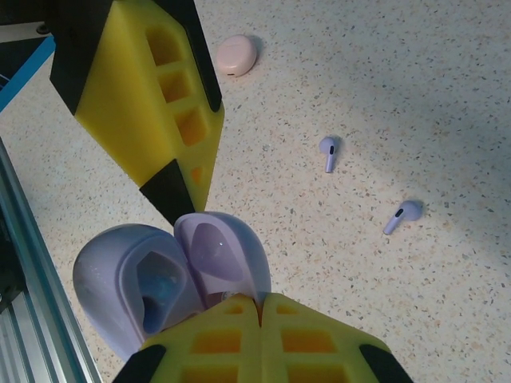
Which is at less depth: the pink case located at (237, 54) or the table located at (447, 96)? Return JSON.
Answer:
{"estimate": "table"}
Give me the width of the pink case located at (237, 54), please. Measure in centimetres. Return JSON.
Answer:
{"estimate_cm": 4.8}
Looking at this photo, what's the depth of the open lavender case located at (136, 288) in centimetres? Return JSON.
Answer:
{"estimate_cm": 8.5}
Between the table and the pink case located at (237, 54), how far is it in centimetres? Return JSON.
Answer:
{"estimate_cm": 21.2}
